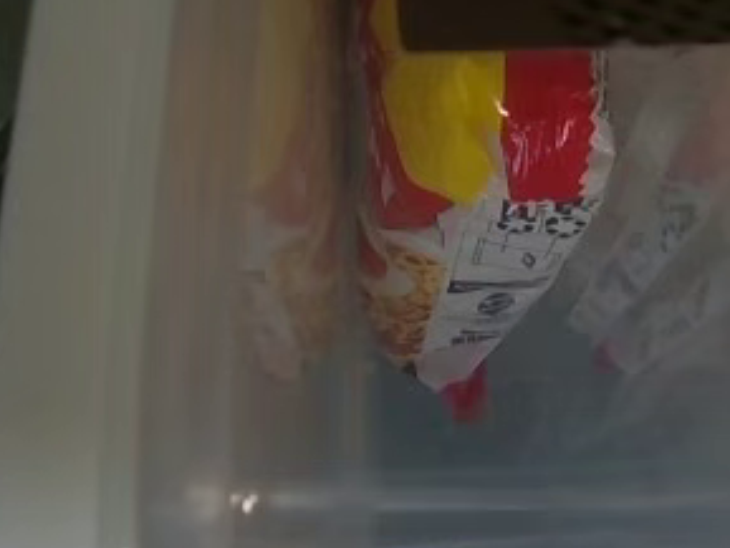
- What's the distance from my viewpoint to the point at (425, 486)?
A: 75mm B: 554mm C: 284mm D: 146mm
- A
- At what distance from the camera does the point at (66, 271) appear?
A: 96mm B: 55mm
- B
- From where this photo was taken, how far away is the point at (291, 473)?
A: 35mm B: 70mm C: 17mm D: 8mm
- B
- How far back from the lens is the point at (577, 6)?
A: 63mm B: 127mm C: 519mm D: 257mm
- A
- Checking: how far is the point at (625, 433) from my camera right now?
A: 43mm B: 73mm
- B
